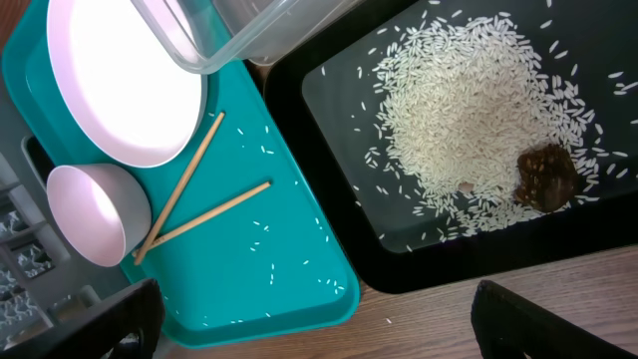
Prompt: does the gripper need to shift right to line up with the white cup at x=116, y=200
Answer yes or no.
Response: No

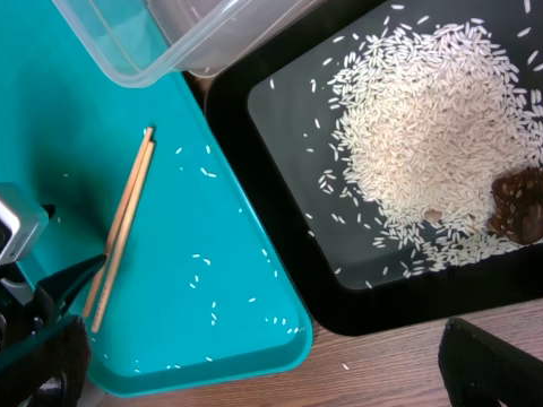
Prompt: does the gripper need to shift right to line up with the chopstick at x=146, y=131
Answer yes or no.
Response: No

